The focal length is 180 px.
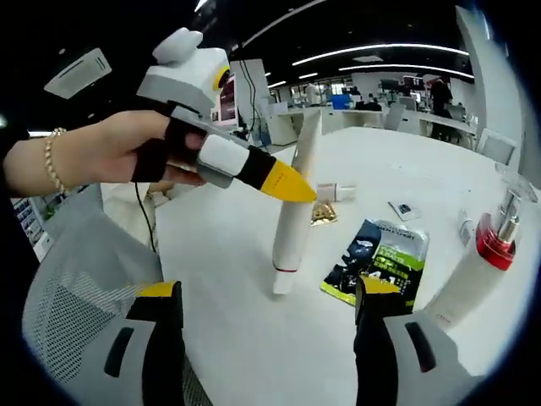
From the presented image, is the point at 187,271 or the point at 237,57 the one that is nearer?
the point at 187,271

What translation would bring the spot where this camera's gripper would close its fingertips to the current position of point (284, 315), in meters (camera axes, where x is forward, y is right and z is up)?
(0.043, 0.007, -0.068)

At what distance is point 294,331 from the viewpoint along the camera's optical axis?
0.149 metres

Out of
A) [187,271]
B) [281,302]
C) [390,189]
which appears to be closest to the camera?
[281,302]

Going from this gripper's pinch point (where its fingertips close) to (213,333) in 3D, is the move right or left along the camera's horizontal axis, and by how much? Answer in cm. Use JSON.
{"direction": "left", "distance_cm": 7.4}

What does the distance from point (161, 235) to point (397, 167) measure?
65.4 centimetres

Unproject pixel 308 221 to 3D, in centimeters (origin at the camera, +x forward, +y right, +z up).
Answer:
(16.5, 3.7, -1.7)

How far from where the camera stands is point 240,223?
0.345m

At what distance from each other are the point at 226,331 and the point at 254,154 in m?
0.188

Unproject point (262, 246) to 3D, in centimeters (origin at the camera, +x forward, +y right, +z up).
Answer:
(27.7, -0.9, -6.8)

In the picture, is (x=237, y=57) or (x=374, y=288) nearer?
(x=374, y=288)

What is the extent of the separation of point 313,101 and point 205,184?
185.53 inches

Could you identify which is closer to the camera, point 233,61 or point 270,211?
point 270,211

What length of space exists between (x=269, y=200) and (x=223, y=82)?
0.936ft

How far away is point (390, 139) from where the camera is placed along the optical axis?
64.5cm

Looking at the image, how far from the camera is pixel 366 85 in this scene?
12.995ft

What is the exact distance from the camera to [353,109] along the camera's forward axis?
7.154 ft

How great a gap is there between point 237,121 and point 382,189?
0.575 m

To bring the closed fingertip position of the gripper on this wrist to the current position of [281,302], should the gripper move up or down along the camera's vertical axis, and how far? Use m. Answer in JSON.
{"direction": "down", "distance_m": 0.060}

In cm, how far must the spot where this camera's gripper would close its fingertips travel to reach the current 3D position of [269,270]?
11.2

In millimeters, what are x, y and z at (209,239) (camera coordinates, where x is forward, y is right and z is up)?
(318, -110, -68)

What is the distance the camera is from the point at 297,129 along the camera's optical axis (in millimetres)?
3720

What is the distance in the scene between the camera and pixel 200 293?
0.700 feet

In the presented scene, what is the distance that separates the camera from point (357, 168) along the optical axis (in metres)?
0.447

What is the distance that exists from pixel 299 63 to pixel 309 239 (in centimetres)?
604.6

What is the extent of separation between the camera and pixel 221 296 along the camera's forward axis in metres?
0.206

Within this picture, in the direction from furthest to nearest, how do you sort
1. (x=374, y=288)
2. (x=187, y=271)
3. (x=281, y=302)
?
1. (x=187, y=271)
2. (x=281, y=302)
3. (x=374, y=288)
